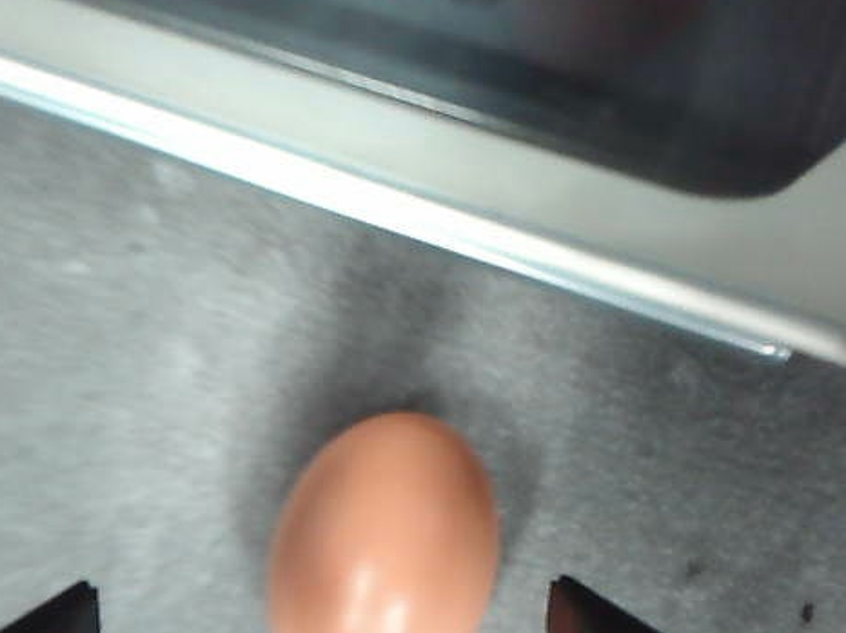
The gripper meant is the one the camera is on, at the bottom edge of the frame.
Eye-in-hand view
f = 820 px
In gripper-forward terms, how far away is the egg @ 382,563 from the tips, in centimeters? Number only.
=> 2.4
